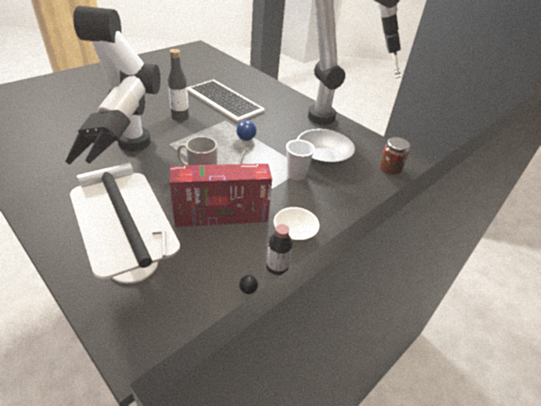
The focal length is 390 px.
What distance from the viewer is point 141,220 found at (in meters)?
0.775

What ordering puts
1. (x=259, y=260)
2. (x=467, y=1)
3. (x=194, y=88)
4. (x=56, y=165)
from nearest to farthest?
(x=259, y=260) < (x=56, y=165) < (x=194, y=88) < (x=467, y=1)

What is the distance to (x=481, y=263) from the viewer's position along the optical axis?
2001mm

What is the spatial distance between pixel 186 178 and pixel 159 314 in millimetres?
301

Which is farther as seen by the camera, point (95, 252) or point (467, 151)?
point (95, 252)

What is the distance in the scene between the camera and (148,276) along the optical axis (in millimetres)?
845

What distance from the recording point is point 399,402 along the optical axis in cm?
144.7

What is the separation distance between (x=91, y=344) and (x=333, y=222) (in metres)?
0.618

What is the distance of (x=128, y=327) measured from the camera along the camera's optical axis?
0.758m

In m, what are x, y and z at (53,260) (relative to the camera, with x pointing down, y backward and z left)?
(0.128, -0.863, 0.480)

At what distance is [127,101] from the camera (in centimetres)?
93.7

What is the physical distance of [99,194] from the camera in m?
0.820

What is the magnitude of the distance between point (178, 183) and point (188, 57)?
3.584 ft

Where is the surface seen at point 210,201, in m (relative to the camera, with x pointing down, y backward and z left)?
(-0.003, -0.930, 0.142)

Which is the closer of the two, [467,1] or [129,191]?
[129,191]

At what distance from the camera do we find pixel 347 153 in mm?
1233

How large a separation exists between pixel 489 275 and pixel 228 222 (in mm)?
1570
